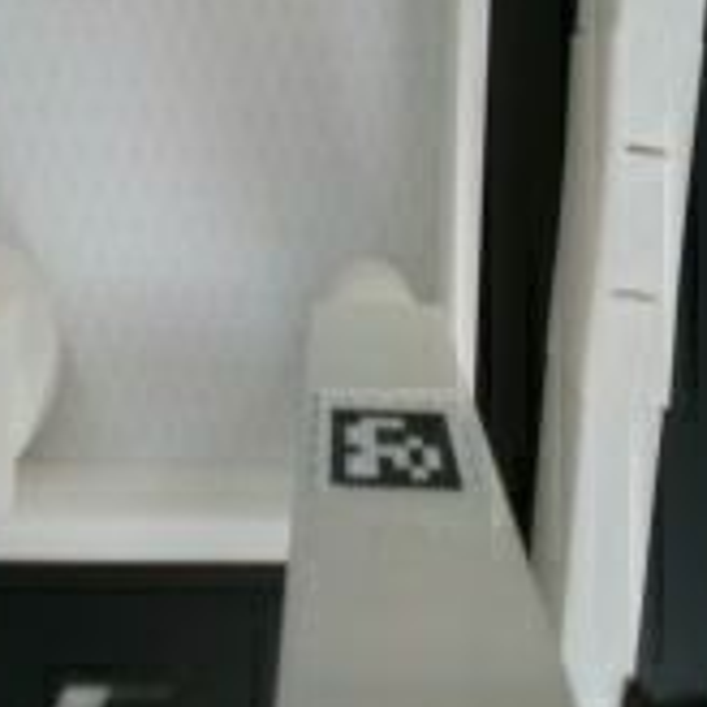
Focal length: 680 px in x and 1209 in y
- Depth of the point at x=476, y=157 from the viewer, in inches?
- 6.4 inches
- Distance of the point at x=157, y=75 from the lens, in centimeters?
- 18.6 centimeters
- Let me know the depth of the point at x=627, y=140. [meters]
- 0.165 meters
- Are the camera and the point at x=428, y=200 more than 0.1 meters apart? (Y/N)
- Y
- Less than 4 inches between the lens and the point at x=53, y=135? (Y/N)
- N
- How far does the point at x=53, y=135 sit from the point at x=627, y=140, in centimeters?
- 14.9 centimeters
